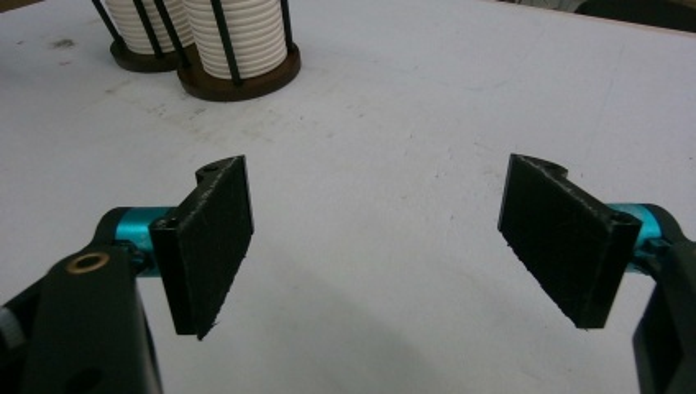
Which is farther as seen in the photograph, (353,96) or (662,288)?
(353,96)

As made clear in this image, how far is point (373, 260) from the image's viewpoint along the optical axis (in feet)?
0.582

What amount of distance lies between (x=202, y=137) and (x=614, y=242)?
247mm

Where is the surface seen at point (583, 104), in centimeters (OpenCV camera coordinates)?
(17.6, -6.9, 26.5)

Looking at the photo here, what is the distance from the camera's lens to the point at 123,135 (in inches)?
10.23

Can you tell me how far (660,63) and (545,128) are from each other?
0.158 m

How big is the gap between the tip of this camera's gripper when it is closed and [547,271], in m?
0.049

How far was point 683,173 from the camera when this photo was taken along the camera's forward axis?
211 mm

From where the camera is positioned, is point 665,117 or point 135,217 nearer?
point 135,217

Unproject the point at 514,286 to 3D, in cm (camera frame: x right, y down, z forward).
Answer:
(7.7, 4.2, 16.4)

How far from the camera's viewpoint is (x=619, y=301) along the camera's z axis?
0.157 meters

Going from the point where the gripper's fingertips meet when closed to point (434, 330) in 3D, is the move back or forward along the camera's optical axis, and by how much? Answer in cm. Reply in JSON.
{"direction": "forward", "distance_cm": 3.9}

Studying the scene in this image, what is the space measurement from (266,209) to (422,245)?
0.291ft

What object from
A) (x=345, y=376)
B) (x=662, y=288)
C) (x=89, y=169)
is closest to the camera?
(x=662, y=288)

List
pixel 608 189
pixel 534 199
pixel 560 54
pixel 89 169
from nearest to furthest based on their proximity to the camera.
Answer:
pixel 534 199, pixel 608 189, pixel 89 169, pixel 560 54

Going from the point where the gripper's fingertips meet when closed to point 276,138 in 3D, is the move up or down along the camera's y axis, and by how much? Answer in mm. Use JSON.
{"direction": "up", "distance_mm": 47}

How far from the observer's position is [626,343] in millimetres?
144

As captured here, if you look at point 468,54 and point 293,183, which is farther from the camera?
point 468,54

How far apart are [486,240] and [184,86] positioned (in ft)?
0.853

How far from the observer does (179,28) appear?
0.321m

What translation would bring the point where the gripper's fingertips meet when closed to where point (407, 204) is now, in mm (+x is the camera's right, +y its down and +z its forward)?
(25, -2, 89)

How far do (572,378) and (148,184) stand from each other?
0.788ft

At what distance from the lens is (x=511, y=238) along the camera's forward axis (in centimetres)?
10.6

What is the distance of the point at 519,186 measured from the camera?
3.94 inches

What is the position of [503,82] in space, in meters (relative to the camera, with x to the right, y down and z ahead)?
(0.127, -0.093, 0.290)

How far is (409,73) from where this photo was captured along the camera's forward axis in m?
0.308

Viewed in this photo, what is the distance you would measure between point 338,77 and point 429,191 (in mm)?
149
